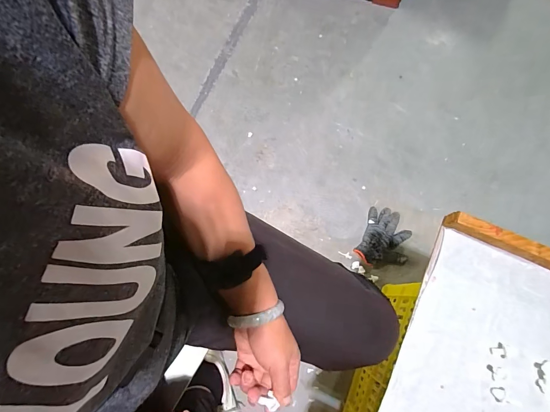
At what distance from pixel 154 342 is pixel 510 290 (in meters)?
0.52

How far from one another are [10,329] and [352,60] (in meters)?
1.15

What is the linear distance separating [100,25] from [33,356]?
0.18 m

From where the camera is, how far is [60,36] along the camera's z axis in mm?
132

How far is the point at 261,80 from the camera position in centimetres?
105.3

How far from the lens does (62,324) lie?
0.584ft

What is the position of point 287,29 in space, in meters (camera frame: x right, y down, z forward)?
(0.045, -0.620, 1.106)

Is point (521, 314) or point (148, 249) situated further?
point (521, 314)

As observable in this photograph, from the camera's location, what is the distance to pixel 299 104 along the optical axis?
1033mm

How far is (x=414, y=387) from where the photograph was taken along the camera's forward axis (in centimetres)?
45.3

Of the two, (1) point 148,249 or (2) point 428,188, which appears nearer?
(1) point 148,249

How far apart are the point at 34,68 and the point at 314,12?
1.19 m

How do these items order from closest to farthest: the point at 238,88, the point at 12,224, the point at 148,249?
the point at 12,224, the point at 148,249, the point at 238,88

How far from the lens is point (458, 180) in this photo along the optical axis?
3.192 ft

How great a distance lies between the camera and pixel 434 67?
1.06 m

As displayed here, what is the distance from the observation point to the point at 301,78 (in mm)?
1060

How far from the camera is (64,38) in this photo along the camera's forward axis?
0.437 feet

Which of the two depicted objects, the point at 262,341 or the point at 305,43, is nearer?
the point at 262,341

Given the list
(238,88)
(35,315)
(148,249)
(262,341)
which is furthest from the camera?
(238,88)

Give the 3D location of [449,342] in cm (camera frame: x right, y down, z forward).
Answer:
(25.9, 20.2, 46.9)

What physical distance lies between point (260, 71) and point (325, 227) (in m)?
0.57

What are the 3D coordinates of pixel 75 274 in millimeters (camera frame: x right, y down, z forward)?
(-110, 38, 173)

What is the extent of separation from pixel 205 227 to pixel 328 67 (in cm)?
92.4
